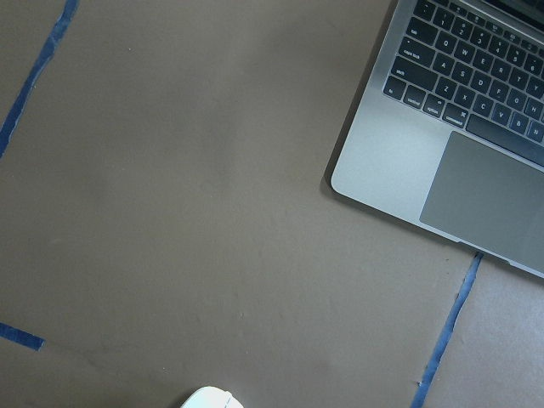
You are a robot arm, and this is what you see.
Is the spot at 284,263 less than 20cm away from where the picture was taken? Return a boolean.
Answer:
False
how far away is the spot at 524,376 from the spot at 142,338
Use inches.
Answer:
13.3in.
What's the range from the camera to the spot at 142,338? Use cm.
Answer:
31.0cm.
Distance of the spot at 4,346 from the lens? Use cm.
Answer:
29.5cm.
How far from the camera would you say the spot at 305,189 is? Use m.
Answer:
0.330m.
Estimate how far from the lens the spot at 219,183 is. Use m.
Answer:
0.320m.
